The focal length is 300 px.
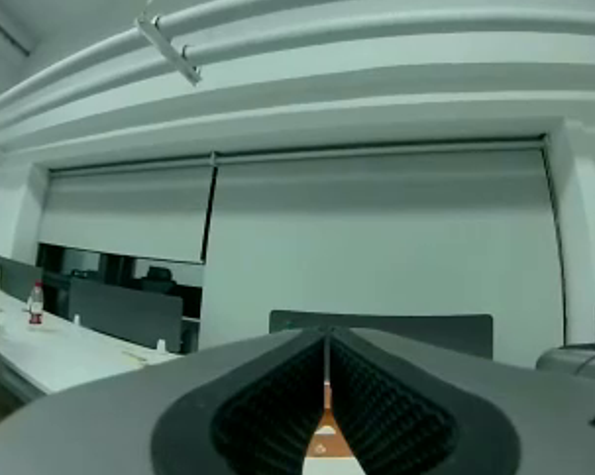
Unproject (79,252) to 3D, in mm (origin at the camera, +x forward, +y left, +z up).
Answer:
(2255, 1828, -183)

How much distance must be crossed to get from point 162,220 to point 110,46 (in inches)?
40.63

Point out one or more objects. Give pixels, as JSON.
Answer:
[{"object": "orange box", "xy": [323, 438]}]

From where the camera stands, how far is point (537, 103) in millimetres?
1004

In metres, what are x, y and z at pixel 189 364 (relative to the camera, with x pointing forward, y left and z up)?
(0.087, 0.032, -0.039)

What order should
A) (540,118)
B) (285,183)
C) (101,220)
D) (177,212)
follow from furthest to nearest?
(101,220) > (177,212) > (285,183) > (540,118)

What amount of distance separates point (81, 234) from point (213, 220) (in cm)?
120.8

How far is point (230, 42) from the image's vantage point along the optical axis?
3.575ft

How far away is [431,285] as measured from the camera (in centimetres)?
126.9

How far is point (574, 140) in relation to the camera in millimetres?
941

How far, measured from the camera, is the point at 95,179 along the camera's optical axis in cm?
205.8

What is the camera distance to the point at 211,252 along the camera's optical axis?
5.369 ft

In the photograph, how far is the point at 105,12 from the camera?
2.000 meters

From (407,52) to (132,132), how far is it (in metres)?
1.689

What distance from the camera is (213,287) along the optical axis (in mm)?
1601

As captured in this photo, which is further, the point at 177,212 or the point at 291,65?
the point at 177,212

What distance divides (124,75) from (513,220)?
207.7 cm

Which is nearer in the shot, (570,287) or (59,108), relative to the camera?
(570,287)
